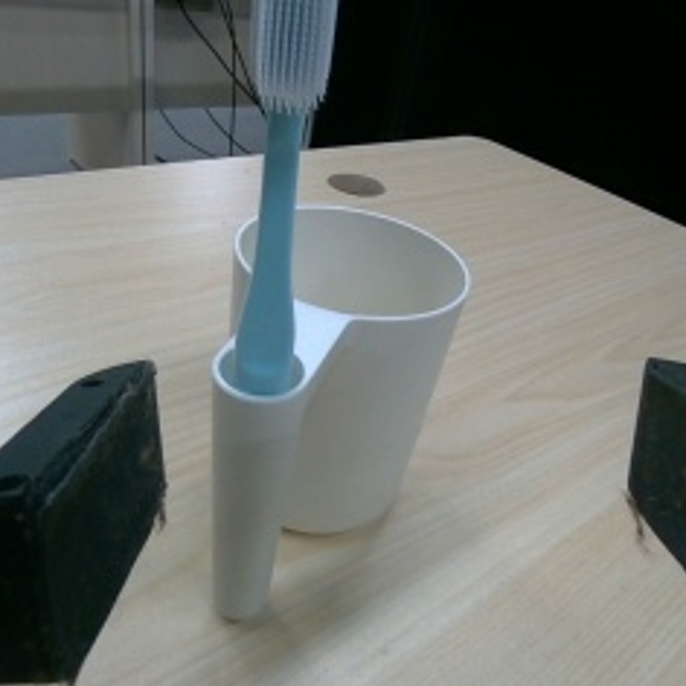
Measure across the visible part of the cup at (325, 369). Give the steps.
Real size: about 14.2 cm
Endpoints: (238, 617), (380, 217)
Apparent size = sqrt((380 - 238)^2 + (617 - 217)^2) = 424 px
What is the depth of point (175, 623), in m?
0.193
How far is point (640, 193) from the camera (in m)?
1.124
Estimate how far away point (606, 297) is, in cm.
42.5
